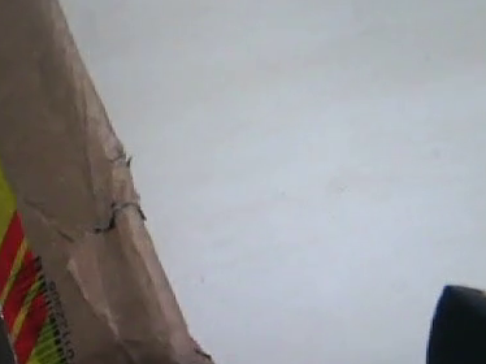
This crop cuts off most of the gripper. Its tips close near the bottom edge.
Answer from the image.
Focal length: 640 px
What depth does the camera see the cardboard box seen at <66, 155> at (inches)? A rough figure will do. 8
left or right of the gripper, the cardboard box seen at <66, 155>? left
